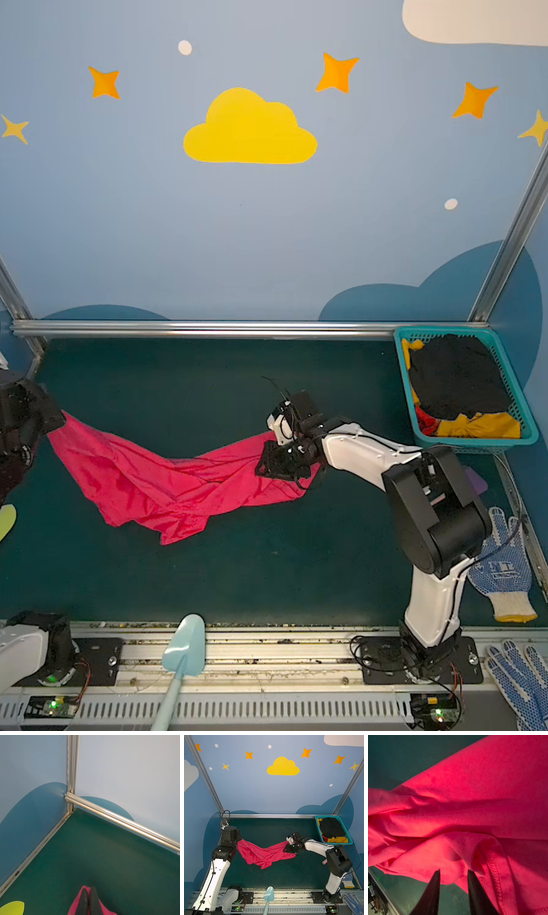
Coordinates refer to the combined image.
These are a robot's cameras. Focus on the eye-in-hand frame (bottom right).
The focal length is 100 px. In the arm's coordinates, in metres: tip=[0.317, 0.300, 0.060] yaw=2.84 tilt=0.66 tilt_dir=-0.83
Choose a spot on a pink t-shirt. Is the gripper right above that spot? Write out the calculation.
Pink t-shirt: at (494, 797)
Going straight down, the gripper lands at: (463, 864)
Gap right in the image ≈ 0.027 m
Gap up in the image ≈ 0.071 m
Image right, in the arm's axes = (cos(yaw), sin(yaw)) = (cos(2.84), sin(2.84)) = (-0.955, 0.297)
Image up, in the arm's axes = (-sin(yaw), cos(yaw)) = (-0.297, -0.955)
Move = gap right × image right + gap up × image up = 0.027 × (-0.955, 0.297) + 0.071 × (-0.297, -0.955) = (-0.047, -0.060) m
Target = tip + move = (0.317, 0.300) + (-0.047, -0.060) = (0.270, 0.240) m
Length of the move = √((-0.047)² + (-0.060)²) = 0.076 m
Lined up (within 0.02 m)? 0.076 ≥ 0.02, so no
